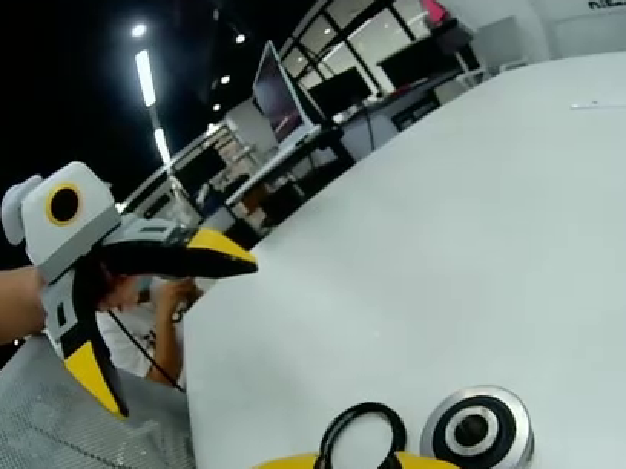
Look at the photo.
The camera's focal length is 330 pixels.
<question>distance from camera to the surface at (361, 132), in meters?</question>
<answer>1.869</answer>
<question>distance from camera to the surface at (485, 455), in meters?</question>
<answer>0.077</answer>
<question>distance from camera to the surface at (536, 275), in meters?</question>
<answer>0.148</answer>
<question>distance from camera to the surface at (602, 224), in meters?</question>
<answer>0.141</answer>
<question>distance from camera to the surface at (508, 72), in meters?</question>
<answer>0.802</answer>
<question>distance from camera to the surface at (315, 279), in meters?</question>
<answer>0.320</answer>
